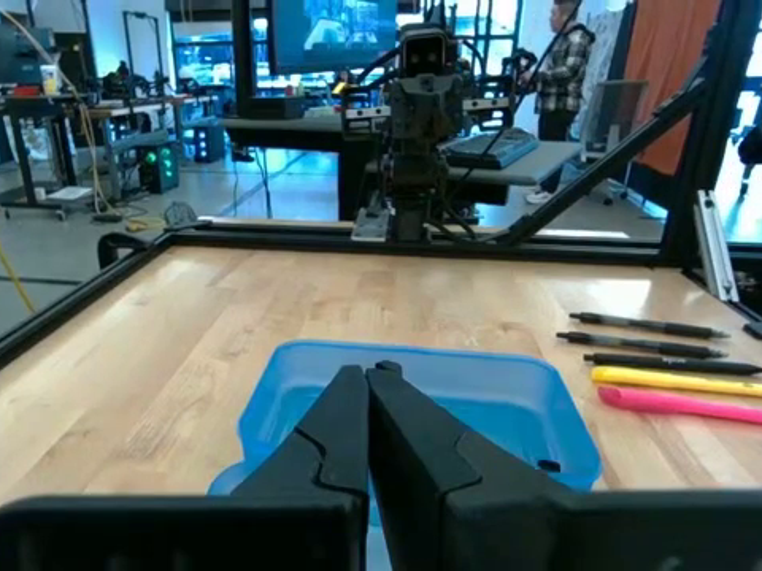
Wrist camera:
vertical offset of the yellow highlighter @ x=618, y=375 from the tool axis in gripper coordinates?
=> Down 16.0 centimeters
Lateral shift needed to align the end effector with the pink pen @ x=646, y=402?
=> Right 25.3 centimeters
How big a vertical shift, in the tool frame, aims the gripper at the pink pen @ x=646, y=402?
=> Down 16.3 centimeters
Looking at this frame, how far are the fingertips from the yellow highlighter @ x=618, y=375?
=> Approx. 41.5 centimeters
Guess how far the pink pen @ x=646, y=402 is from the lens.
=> Approx. 40.0 centimeters
